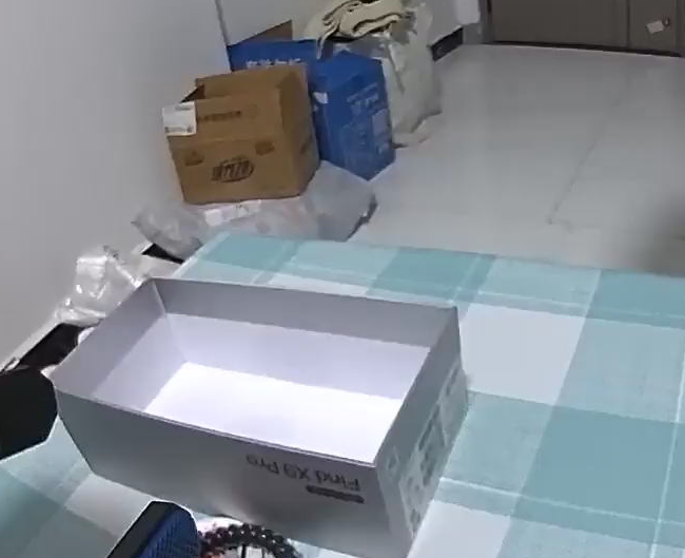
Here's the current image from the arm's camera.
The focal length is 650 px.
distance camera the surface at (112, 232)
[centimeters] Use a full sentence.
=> Relative to the camera, the surface at (112, 232) sits at a depth of 125.1 cm.
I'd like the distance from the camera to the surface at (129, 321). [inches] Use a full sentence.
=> The estimated depth of the surface at (129, 321) from the camera is 13.6 in.
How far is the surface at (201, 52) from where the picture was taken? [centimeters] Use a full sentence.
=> The distance between the lens and the surface at (201, 52) is 138.1 cm.
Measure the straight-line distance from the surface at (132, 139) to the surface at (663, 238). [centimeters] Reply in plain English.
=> Straight-line distance, the surface at (132, 139) to the surface at (663, 238): 107.2 cm.
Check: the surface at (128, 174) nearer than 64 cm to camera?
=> no
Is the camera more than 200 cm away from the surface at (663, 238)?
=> no
